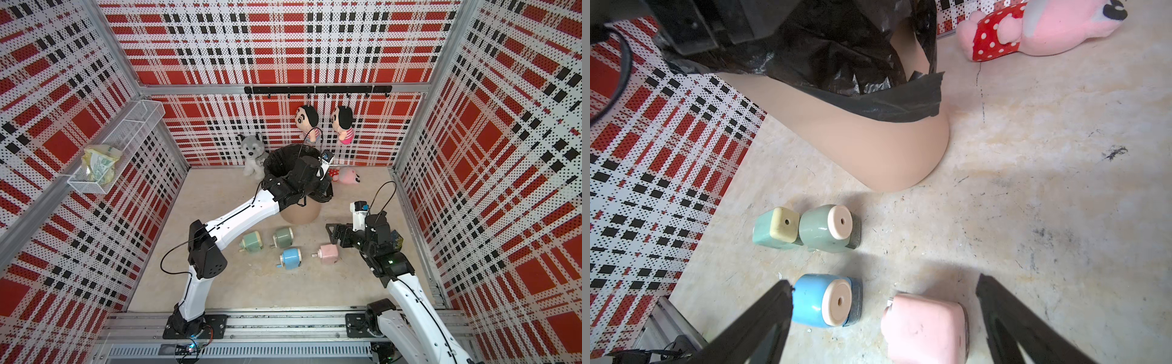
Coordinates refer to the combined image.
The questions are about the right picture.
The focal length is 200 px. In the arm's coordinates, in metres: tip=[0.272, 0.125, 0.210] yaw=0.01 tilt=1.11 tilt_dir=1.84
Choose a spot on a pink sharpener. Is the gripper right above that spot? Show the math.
Pink sharpener: pixel (924, 327)
Spot straight below the gripper: (946, 309)
Gap right in the picture ≈ -0.022 m
Gap up in the picture ≈ -0.013 m
Picture right, in the arm's axes = (cos(yaw), sin(yaw)) = (cos(0.01), sin(0.01)) = (1.000, 0.010)
Picture up, in the arm's axes = (-sin(yaw), cos(yaw)) = (-0.010, 1.000)
Move = gap right × picture right + gap up × picture up = -0.022 × (1.000, 0.010) + (-0.013) × (-0.010, 1.000) = (-0.022, -0.013) m
New position = tip + move = (0.272, 0.125) + (-0.022, -0.013) = (0.250, 0.112) m
Length of the move = √((-0.022)² + (-0.013)²) = 0.026 m
Lined up (within 0.02 m)? 0.026 ≥ 0.02, so no
